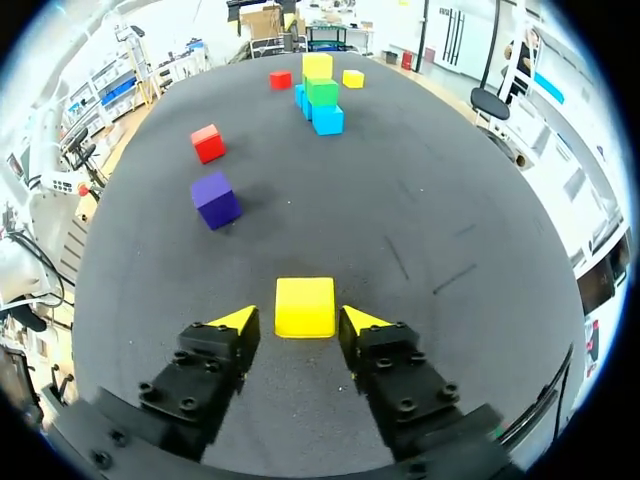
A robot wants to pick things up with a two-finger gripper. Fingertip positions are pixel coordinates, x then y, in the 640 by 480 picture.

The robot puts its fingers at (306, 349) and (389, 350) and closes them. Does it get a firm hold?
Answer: No

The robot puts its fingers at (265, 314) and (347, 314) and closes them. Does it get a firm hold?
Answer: Yes

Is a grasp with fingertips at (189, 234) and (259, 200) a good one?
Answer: Yes

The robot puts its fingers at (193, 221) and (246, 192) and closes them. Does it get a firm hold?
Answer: Yes

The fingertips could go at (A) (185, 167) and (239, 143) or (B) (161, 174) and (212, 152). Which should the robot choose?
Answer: A

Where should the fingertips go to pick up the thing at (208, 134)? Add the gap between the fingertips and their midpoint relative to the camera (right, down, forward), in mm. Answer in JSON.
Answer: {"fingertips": [[190, 159], [229, 140]], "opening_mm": 52, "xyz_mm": [-112, -97, 215]}

